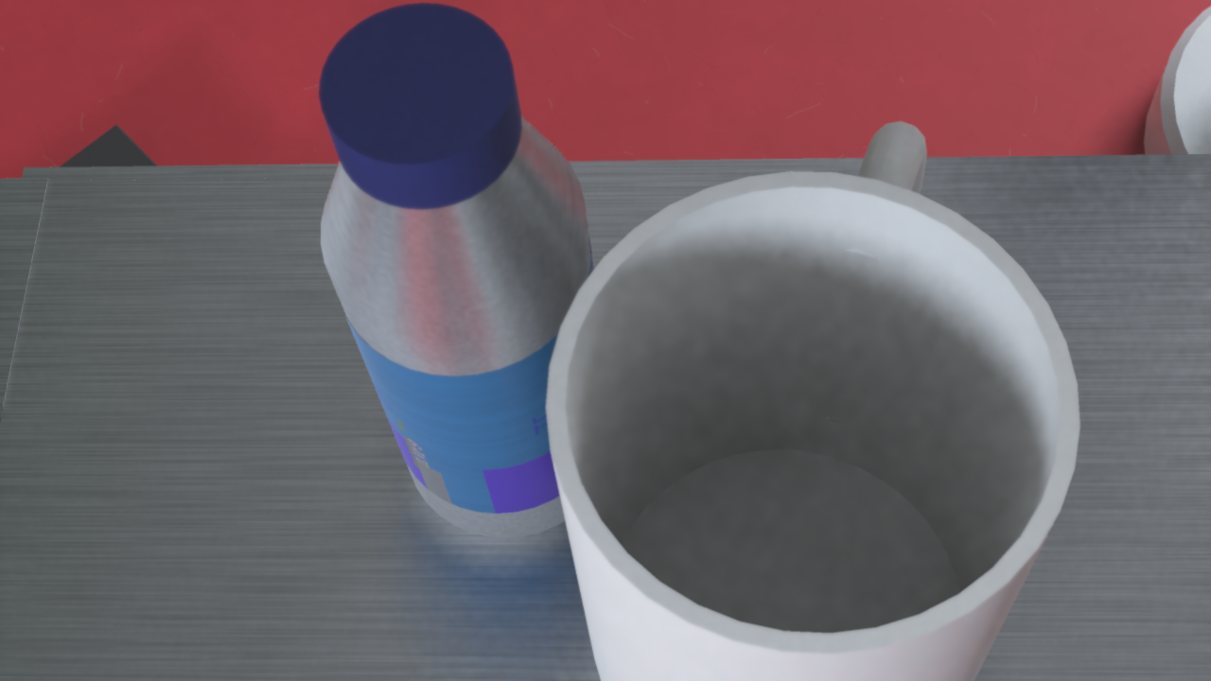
Quick one: the surface at 1183,129 nearer the lens than the bottle seen at 452,257? Reply YES or NO.
NO

Who is nearer to the camera, the surface at 537,107 or the mug seen at 808,432?
the mug seen at 808,432

Where along the depth axis is the surface at 625,321, counting from the camera? [cm]
roughly 29.1 cm

Tell me the distance between the bottle seen at 452,257 and the mug seen at 808,432. [cm]
roughly 11.7 cm

